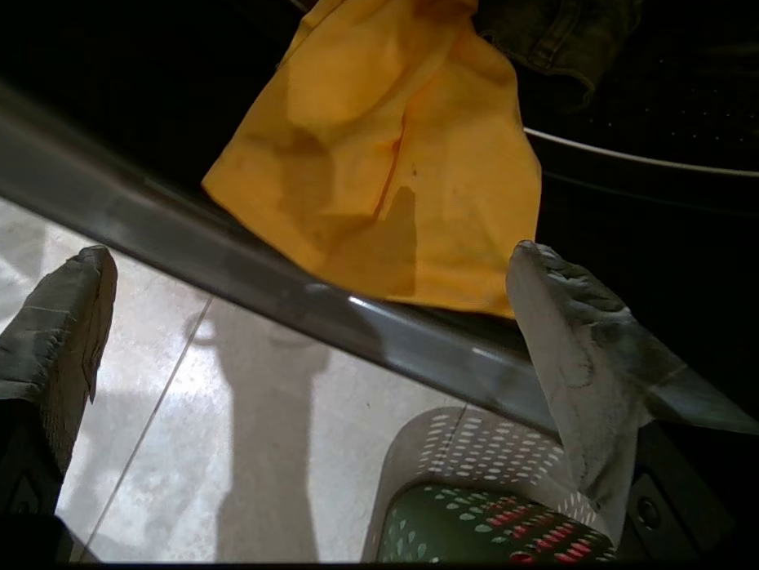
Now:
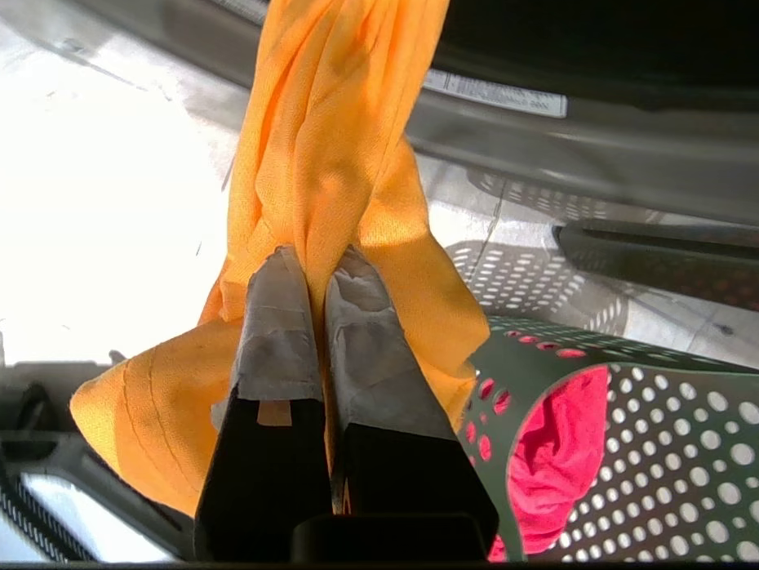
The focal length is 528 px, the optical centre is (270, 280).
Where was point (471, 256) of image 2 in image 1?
[449, 423]
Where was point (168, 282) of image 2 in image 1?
[121, 439]
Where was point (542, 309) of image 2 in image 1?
[521, 482]
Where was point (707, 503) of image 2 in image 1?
out of view
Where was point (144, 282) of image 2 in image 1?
[93, 438]
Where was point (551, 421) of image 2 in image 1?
out of view
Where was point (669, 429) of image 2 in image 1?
out of view
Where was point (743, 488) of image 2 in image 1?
out of view
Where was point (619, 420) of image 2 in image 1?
out of view
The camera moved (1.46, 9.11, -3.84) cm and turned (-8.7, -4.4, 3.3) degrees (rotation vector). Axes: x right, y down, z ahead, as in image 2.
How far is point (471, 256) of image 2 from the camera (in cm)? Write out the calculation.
In image 1: (449, 423)
Lens distortion: small
With the camera's turn undone = (449, 423) rotated by (8.7, 4.4, -3.3) degrees = (496, 331)
Shift in y = 331 - 256 = 75 px
Pixels from centre = 331 - 280 = 51 px
Depth = (focal length * move down - pixels from centre * move ahead) / shift = (528 * 9.11 - 51 * (-3.84)) / 75 = (4810.08 - (-195.84)) / 75 = 5005.92 / 75 = 66.7 cm
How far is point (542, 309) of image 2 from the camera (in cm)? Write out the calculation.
In image 1: (521, 482)
Lens distortion: small
With the camera's turn undone = (521, 482) rotated by (8.7, 4.4, -3.3) degrees = (569, 385)
Shift in y = 385 - 309 = 76 px
Pixels from centre = 385 - 280 = 105 px
Depth = (focal length * move down - pixels from centre * move ahead) / shift = (528 * 9.11 - 105 * (-3.84)) / 76 = (4810.08 - (-403.2)) / 76 = 5213.28 / 76 = 68.6 cm
